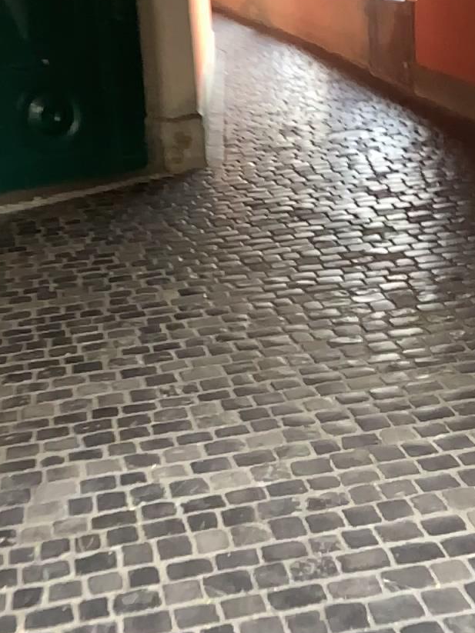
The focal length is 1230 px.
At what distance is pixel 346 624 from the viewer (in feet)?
8.22

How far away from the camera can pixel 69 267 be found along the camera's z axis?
5.01 meters

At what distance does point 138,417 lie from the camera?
140 inches

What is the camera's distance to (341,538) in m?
2.82

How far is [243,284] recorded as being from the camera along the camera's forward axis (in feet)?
15.2

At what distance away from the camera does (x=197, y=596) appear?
2656 millimetres

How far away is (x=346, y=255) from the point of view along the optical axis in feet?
15.9

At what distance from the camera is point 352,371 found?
376 centimetres
